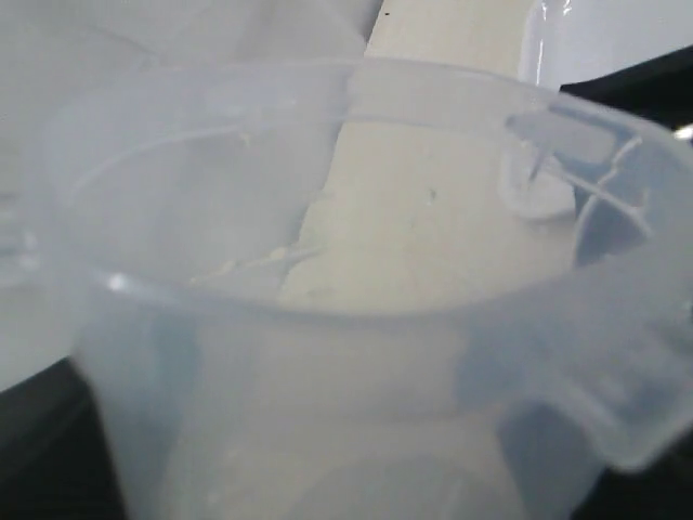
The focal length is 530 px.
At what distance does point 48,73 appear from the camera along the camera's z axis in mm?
386

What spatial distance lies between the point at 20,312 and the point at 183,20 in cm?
27.8

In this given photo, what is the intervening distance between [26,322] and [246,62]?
0.962 ft

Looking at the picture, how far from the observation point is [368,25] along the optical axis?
0.630 meters

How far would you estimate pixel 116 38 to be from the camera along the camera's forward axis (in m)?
0.427

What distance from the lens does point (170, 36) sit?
45.7 centimetres

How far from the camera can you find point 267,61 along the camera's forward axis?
522 mm

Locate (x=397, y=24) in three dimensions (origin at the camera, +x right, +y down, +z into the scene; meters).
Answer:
(0.061, -0.239, 0.606)

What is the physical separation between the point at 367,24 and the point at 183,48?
24.9cm

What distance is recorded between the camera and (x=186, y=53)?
0.464 metres

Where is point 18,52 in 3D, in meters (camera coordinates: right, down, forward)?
(-0.228, -0.129, 0.378)

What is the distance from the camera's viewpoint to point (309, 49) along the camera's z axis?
21.96 inches

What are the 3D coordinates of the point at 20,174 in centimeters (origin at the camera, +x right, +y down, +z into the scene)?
(-21.6, -4.1, 36.0)

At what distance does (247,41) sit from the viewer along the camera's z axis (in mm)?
507

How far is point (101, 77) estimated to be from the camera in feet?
1.349

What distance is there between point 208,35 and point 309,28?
123 mm
